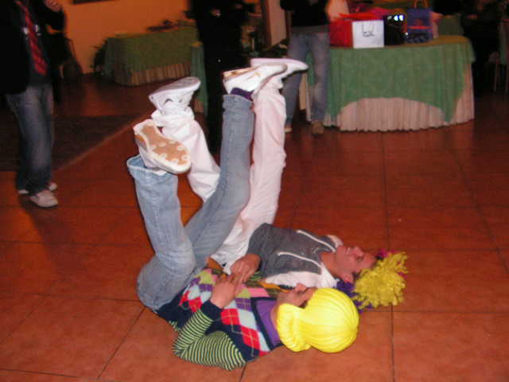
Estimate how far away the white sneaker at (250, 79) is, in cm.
202.1
